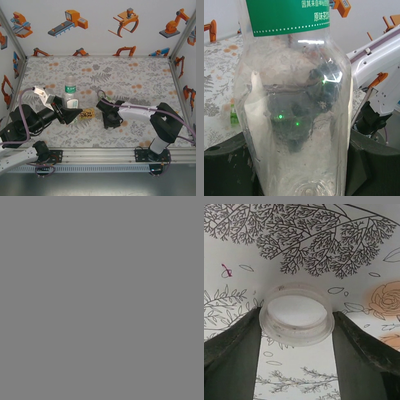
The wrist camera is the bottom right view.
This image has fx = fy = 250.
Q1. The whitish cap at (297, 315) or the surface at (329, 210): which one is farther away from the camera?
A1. It's the whitish cap at (297, 315).

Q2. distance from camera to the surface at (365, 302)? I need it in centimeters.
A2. About 14.3 centimeters from the camera.

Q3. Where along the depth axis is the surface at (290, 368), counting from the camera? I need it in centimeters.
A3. Roughly 19.3 centimeters from the viewpoint.

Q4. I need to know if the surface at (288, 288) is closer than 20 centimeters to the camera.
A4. Yes

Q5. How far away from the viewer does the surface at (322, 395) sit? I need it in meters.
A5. Looks like 0.219 meters.

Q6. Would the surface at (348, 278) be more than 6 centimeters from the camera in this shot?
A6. Yes

